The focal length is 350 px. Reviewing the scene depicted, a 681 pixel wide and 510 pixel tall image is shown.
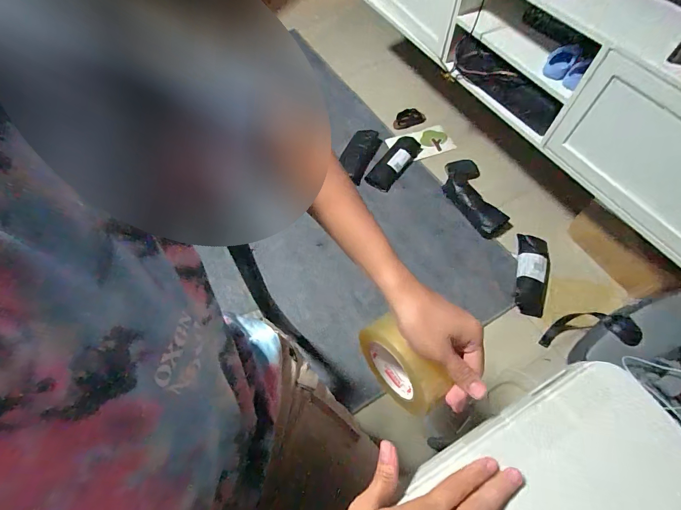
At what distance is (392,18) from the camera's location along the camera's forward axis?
4.774ft

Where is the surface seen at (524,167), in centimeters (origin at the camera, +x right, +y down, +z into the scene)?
(72.7, -34.5, 136.8)

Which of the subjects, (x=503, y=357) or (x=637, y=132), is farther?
(x=503, y=357)

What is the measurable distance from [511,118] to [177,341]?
127.5 cm

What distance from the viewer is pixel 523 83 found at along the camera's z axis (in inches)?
42.60

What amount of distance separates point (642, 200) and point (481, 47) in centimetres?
66.6

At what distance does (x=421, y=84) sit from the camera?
5.129 ft

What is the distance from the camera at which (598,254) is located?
48.46 inches

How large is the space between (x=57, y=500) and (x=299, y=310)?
95.1cm

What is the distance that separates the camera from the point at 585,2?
93.4 cm

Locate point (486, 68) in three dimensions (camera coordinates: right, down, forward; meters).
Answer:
(0.486, -0.620, 1.151)

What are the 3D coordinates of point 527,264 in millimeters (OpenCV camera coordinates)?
(658, 33, 1218)

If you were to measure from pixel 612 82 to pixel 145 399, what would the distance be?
1.151 m

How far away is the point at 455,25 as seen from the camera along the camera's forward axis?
124.7cm

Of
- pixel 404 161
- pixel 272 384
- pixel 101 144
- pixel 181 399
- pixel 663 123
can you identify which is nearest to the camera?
pixel 181 399

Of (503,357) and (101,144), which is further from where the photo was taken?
(503,357)

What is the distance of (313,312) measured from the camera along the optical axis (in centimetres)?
114.5

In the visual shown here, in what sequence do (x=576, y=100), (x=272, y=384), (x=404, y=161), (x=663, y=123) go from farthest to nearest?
(x=404, y=161) > (x=576, y=100) > (x=663, y=123) > (x=272, y=384)

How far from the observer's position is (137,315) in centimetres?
21.9

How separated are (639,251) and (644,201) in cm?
28.5

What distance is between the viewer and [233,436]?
361 mm

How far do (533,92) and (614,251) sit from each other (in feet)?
2.017
